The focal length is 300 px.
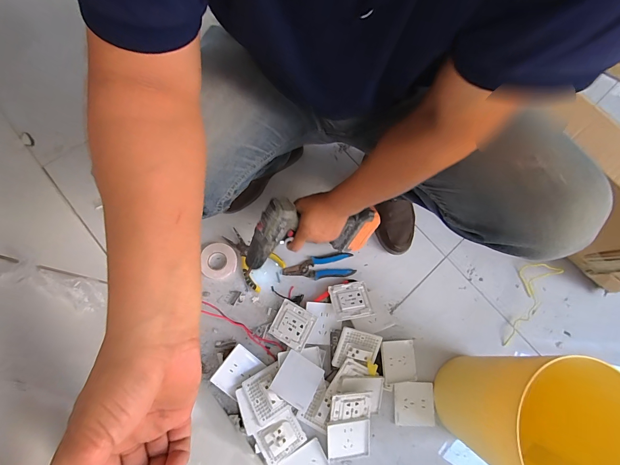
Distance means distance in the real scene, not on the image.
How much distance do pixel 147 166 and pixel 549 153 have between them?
0.42 meters

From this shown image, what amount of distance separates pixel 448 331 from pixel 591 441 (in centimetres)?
28.2

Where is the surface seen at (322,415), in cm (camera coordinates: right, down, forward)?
(2.6, 36.8, 60.8)

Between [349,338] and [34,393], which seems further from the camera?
[349,338]

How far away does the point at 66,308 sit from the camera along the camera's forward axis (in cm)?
38.4

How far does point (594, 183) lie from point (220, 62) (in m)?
0.46

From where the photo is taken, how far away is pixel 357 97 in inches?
12.35

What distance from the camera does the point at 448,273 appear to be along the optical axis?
2.475 ft

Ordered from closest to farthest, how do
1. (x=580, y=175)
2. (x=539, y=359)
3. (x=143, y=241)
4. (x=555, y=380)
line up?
(x=143, y=241), (x=580, y=175), (x=539, y=359), (x=555, y=380)

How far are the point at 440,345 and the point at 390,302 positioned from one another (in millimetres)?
150

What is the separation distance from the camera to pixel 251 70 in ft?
1.34

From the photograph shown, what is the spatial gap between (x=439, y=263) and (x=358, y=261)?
21.1cm

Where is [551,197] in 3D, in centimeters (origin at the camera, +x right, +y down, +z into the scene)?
(26.3, -3.8, 32.8)

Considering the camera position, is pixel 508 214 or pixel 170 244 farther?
pixel 508 214

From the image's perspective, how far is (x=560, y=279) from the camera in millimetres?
764

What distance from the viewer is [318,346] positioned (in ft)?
2.14

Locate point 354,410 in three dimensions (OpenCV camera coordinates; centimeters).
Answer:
(8.9, 35.4, 59.9)

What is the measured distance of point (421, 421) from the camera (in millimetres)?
639

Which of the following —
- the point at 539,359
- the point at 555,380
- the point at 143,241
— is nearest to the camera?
the point at 143,241

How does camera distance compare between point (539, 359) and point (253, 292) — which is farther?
point (253, 292)

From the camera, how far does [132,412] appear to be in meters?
0.19

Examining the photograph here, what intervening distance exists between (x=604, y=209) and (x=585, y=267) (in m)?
0.52

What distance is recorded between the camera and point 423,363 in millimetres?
681
